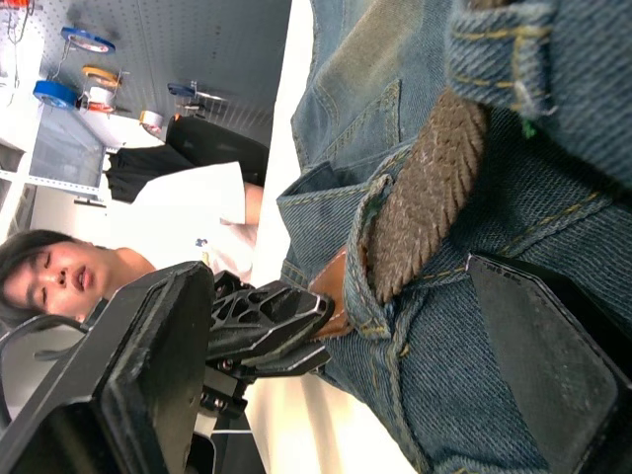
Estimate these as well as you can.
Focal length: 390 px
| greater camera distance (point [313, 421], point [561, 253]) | point [313, 421] |
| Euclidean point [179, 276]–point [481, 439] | 0.087 m |
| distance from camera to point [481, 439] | 0.099 m |
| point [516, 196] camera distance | 0.098 m |
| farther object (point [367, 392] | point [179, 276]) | point [367, 392] |
